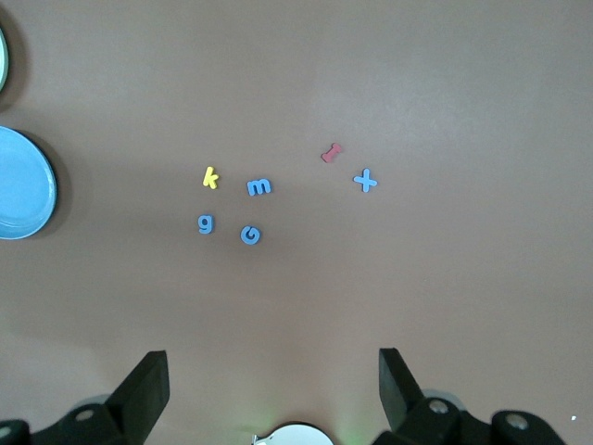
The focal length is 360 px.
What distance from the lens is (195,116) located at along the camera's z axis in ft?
1.934

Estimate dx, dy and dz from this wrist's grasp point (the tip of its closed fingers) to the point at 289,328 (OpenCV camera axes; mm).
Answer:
(-6, 133, 497)

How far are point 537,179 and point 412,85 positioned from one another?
248 millimetres

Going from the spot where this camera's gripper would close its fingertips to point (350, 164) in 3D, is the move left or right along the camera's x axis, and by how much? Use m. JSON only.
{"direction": "right", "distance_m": 0.095}

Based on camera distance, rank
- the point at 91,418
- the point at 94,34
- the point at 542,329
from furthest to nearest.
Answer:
the point at 542,329 > the point at 94,34 > the point at 91,418

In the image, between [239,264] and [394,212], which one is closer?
[394,212]

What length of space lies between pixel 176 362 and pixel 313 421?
0.293 m

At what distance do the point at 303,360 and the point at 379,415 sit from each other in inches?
7.32

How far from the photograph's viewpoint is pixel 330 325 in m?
0.652

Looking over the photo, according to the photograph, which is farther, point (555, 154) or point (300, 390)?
point (300, 390)

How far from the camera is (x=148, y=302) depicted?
67.6 centimetres

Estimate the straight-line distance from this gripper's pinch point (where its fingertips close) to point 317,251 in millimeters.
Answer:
461

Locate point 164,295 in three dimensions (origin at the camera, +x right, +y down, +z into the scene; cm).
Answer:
(-25.1, 13.4, 67.0)

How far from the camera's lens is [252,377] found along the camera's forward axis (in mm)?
692

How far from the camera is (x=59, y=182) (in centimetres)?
63.8

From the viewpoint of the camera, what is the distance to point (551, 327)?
615 millimetres

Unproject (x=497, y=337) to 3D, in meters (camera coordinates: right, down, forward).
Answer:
(0.350, 0.201, 0.628)

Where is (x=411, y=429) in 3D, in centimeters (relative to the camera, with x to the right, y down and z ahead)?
(3.0, 5.5, 9.5)

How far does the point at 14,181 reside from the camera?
0.632 m

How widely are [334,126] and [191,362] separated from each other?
20.36 inches

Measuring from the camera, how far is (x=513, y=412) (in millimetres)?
100

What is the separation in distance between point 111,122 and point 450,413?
0.660 meters

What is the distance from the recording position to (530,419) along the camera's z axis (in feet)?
0.308

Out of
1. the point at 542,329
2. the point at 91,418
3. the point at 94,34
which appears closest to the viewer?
the point at 91,418

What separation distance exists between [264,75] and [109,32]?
0.856ft

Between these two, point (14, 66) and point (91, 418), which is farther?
point (14, 66)

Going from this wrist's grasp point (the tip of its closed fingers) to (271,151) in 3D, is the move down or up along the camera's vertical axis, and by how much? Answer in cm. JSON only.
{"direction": "up", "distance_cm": 17.9}
